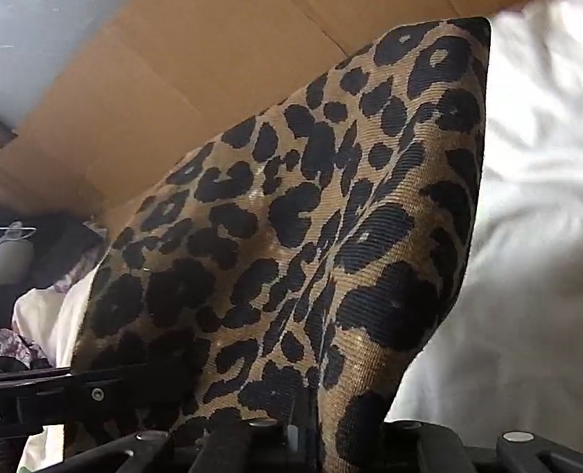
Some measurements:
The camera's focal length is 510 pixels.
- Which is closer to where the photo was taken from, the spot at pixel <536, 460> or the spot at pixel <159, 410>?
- the spot at pixel <536, 460>
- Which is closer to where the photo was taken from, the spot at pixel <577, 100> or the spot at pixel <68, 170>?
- the spot at pixel <577, 100>
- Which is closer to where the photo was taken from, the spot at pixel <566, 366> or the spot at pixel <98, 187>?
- the spot at pixel <566, 366>
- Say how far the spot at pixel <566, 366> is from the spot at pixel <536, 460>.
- 15.2cm
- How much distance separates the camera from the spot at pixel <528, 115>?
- 28.5cm
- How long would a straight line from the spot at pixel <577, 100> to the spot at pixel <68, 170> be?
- 73.7cm
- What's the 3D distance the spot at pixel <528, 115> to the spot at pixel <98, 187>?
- 68.9cm
